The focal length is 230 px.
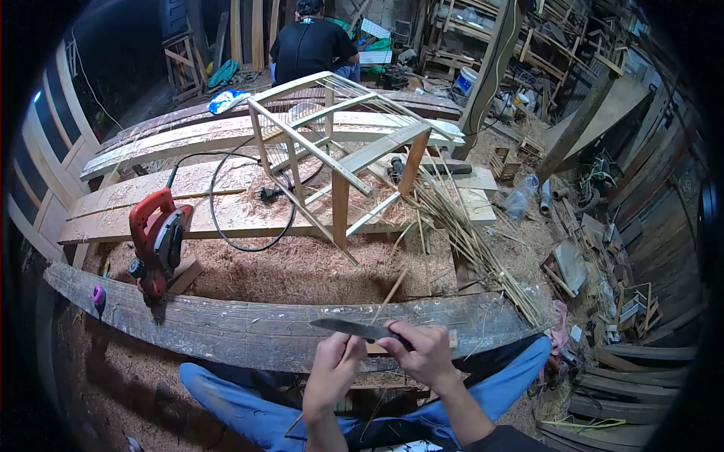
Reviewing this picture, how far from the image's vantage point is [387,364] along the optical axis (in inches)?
14.30

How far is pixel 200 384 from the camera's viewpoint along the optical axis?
0.29 metres

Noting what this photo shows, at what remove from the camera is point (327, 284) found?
84.9 cm

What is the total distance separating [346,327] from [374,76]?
8.682ft

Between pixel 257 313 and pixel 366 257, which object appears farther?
pixel 366 257

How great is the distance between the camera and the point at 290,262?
851mm

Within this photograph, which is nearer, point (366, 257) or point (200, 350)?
point (200, 350)

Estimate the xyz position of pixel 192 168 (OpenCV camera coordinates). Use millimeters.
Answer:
(-529, -189, 558)

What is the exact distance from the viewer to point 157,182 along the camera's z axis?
1.709ft

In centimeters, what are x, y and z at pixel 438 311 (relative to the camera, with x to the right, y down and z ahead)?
(15.0, 16.3, 42.5)

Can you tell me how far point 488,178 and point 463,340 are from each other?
20.88 inches

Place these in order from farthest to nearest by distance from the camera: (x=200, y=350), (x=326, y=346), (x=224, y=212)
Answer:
(x=224, y=212), (x=200, y=350), (x=326, y=346)

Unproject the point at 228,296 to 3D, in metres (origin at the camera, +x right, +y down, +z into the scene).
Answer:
(-0.514, 0.255, 0.748)

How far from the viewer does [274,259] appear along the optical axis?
832 mm

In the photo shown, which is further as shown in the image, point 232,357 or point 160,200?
point 160,200

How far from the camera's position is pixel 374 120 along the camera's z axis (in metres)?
0.74

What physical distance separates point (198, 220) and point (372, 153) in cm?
47.2

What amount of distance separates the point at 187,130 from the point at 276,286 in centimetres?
71.7

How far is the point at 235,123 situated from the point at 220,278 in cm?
59.3

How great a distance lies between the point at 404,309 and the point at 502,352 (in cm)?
40.0

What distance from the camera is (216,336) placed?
0.34 metres

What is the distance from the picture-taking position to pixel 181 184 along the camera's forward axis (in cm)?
52.6

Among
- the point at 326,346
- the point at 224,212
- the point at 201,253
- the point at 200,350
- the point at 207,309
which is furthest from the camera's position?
the point at 201,253
